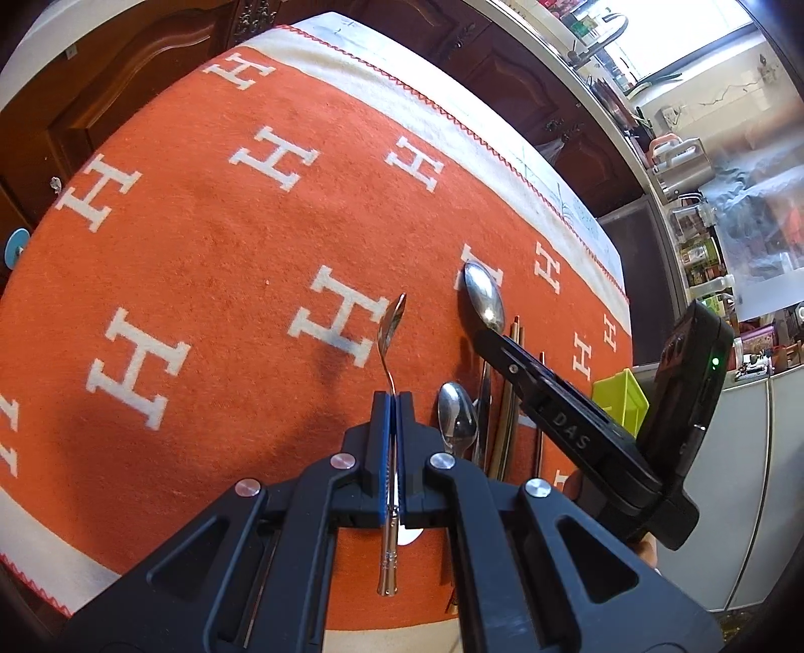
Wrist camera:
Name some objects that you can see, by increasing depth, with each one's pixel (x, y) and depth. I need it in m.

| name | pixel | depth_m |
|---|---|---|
| orange tablecloth | [197, 312] | 0.131 |
| metal spoon | [458, 420] | 0.183 |
| metal spoon | [486, 307] | 0.216 |

